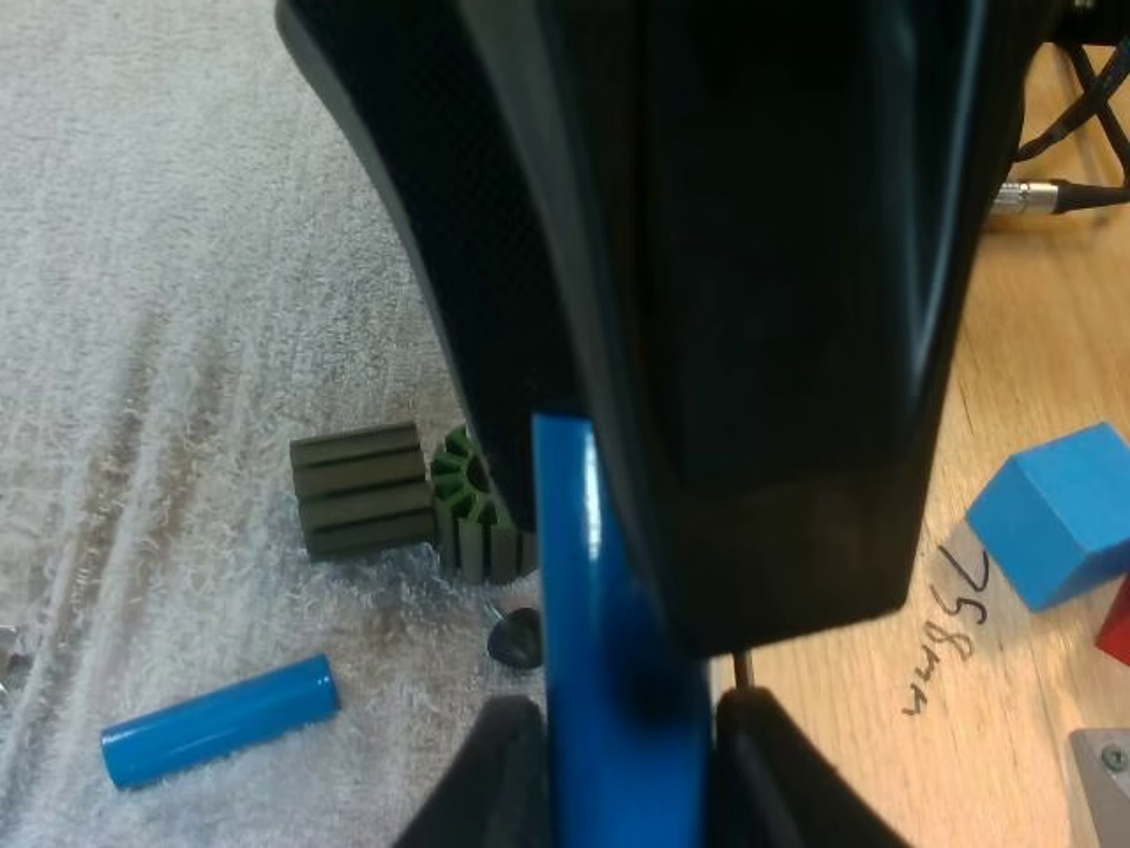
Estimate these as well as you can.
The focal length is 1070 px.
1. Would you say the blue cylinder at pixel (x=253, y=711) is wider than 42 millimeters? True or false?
False.
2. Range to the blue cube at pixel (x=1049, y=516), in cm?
34.4
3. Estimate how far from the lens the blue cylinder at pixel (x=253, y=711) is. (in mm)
312
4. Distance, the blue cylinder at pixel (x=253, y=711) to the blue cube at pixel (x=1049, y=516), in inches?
9.9
